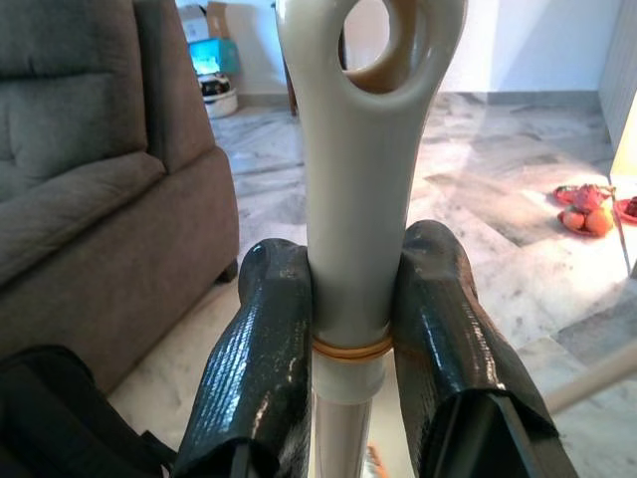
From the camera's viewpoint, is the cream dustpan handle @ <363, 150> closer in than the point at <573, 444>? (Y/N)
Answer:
Y
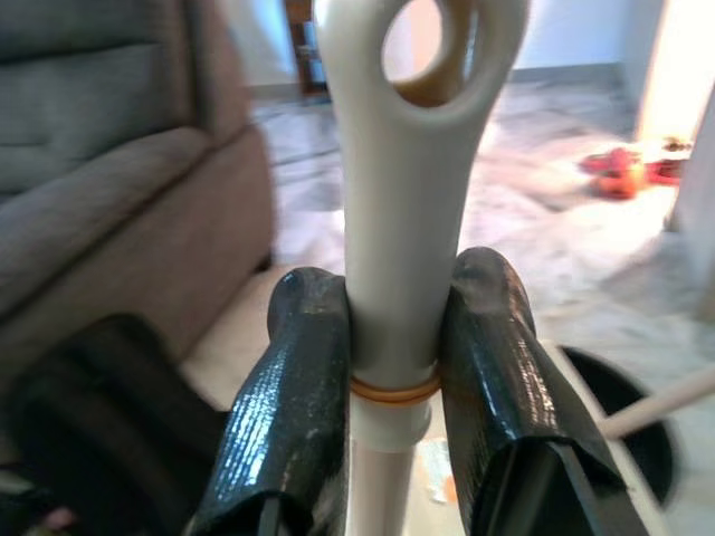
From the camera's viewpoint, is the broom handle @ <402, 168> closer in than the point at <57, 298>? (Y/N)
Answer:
Y
